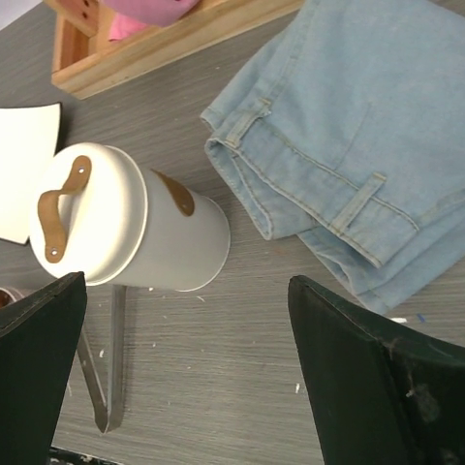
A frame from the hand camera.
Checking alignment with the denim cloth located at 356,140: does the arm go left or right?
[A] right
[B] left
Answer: A
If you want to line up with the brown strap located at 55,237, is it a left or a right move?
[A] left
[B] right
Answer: A
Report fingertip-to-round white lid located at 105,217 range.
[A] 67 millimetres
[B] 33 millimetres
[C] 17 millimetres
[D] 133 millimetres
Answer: D
